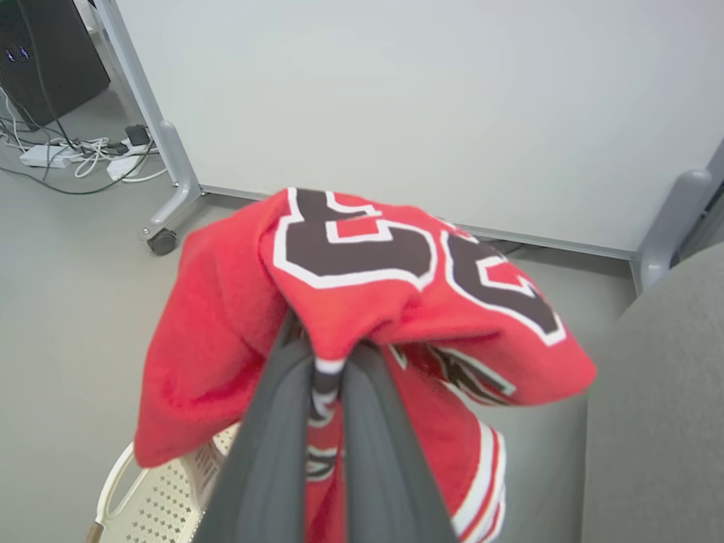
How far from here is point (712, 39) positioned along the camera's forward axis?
0.434 metres

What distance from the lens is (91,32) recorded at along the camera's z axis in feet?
5.743

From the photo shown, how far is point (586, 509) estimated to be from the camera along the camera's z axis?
35.6 cm

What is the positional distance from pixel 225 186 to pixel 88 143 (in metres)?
0.773

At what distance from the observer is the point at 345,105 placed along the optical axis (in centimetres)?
63.6

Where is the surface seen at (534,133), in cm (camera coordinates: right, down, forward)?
(25.1, -20.2, 57.4)

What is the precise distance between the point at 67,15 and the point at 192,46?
1.533 m

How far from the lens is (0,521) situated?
1.518 feet

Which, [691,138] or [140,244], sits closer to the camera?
[691,138]

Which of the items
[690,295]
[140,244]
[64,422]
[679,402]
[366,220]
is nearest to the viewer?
[366,220]

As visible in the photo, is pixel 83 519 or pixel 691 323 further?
pixel 83 519

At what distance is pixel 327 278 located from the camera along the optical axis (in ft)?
0.240

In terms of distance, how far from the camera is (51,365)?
25.18 inches

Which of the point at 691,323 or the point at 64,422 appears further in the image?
the point at 64,422

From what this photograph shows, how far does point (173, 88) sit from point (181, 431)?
821mm

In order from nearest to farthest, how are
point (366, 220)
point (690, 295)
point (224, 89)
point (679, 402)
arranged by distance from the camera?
point (366, 220), point (679, 402), point (690, 295), point (224, 89)

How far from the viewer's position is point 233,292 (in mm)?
82

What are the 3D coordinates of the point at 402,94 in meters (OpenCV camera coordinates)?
(0.062, -0.276, 0.594)

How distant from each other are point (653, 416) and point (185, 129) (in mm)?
889

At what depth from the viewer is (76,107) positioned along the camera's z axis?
5.420 feet

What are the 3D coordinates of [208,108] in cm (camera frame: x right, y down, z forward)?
(-30.9, -32.8, 73.3)

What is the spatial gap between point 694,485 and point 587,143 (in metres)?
0.468

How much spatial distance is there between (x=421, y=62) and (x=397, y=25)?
2.34 inches
